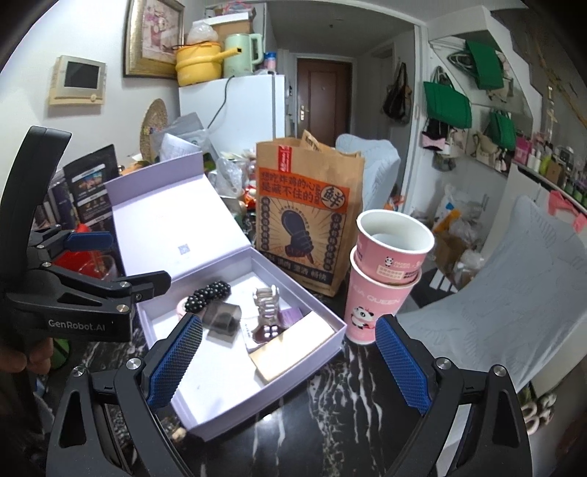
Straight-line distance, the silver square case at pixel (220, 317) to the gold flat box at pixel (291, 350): 115 mm.
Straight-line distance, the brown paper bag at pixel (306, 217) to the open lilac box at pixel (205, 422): 291 mm.
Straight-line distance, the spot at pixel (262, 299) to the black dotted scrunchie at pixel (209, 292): 128 mm.
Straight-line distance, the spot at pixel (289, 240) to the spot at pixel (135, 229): 285 mm.
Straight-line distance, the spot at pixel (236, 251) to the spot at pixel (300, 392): 248 mm.
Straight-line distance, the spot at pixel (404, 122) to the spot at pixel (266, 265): 2111 mm.
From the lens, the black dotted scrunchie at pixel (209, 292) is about 330 mm away.
